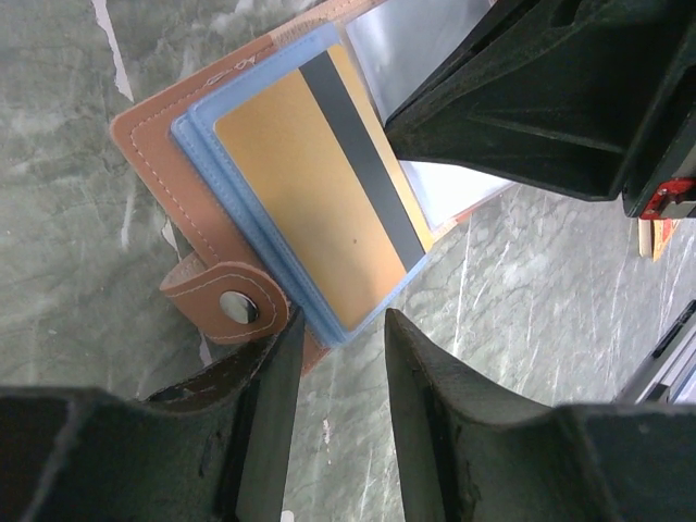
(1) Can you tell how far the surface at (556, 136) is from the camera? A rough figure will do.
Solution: About 12 cm
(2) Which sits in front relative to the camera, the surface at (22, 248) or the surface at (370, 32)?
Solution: The surface at (22, 248)
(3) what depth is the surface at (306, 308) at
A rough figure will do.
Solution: About 15 cm
